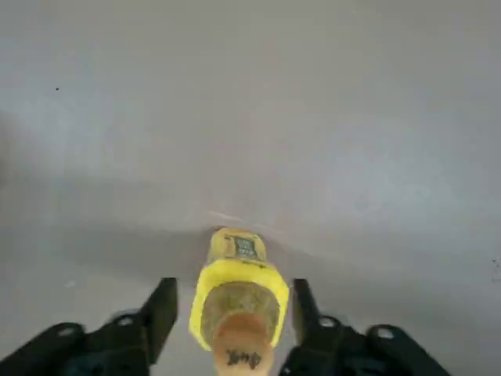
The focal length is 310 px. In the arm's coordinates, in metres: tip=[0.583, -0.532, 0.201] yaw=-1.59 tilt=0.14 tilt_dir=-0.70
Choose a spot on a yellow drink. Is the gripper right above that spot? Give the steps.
Yellow drink: at (238, 285)
Going straight down, the gripper lands at: (235, 283)
Offset right in the picture: about 0.002 m
Offset up in the picture: about -0.002 m
Picture right, in the arm's axes = (cos(yaw), sin(yaw)) = (cos(-1.59), sin(-1.59)) = (-0.019, -1.000)
Picture up, in the arm's axes = (-sin(yaw), cos(yaw)) = (1.000, -0.019)
Move = offset right * picture right + offset up * picture up = 0.002 * (-0.019, -1.000) + (-0.002) * (1.000, -0.019) = (-0.002, -0.002) m
Target = tip + move = (0.583, -0.532) + (-0.002, -0.002) = (0.581, -0.534) m
Length of the move = sqrt((-0.002)^2 + (-0.002)^2) = 0.003 m
Lined up (within 0.02 m)? 0.003 < 0.02, so yes
